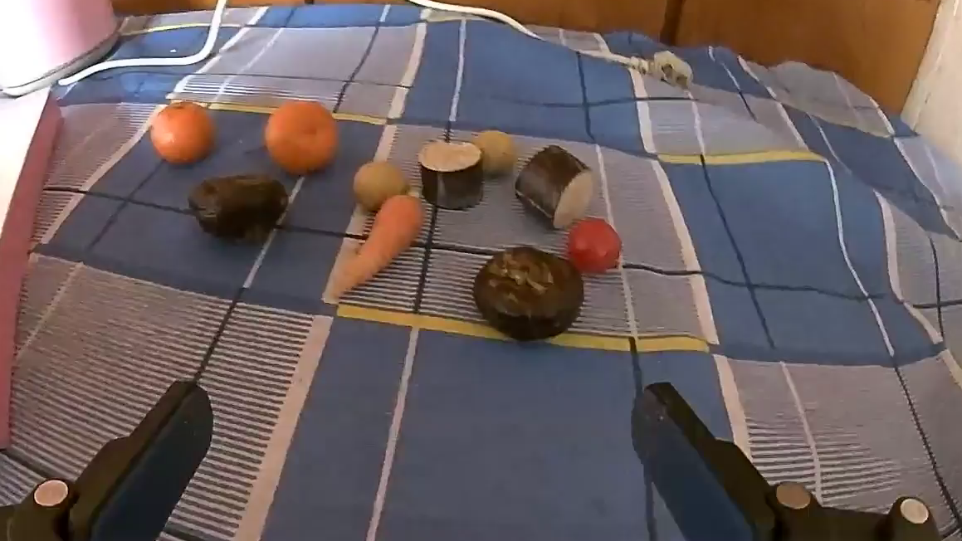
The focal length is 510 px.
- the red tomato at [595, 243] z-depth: 22 cm.
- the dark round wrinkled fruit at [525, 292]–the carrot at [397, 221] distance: 7 cm.
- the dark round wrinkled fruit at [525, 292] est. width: 4 cm.
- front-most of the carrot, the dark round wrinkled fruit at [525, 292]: The dark round wrinkled fruit.
